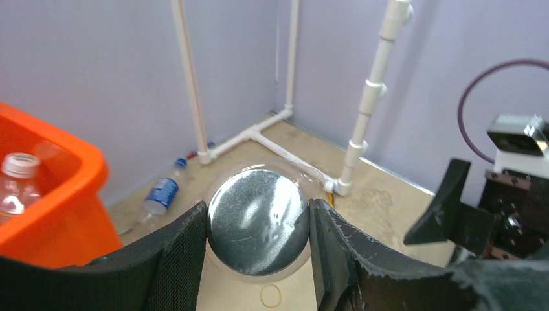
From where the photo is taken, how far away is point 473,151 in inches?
27.12

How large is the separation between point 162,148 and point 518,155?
0.756m

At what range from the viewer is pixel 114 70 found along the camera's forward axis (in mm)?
599

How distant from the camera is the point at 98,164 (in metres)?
0.271

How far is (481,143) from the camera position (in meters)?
0.667

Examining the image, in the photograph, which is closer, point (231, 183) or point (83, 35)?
point (231, 183)

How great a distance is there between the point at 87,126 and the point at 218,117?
376 millimetres

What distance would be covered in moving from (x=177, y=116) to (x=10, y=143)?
425 millimetres

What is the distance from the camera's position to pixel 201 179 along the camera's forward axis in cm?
78.3

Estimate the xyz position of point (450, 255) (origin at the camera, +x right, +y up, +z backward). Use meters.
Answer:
(0.389, -0.223, -0.626)

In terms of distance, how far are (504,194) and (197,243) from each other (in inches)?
12.71

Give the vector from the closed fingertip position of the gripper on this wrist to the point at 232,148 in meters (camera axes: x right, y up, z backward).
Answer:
(-0.137, 0.052, -0.742)

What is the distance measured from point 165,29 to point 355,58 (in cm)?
49.9

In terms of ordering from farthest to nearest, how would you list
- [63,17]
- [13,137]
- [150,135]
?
[150,135] → [63,17] → [13,137]

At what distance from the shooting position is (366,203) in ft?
2.415

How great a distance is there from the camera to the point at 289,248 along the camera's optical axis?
0.426ft

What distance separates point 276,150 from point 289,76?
271 millimetres

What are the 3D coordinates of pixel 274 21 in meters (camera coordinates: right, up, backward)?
(-0.011, 0.435, -0.898)

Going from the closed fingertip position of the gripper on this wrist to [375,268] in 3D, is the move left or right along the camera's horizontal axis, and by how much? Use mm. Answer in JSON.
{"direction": "right", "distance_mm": 28}

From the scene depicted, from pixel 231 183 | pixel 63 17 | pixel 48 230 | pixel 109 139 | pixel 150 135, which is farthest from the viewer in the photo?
pixel 150 135

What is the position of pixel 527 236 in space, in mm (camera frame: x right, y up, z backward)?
(244, -78, -270)

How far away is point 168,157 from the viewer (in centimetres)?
81.0

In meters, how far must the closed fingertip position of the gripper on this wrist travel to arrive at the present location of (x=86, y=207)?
0.231

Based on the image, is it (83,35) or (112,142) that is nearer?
(83,35)

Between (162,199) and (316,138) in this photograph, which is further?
(316,138)

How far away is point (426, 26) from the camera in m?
0.625

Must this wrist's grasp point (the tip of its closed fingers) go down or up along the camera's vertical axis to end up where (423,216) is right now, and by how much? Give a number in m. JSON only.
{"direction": "down", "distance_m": 0.042}
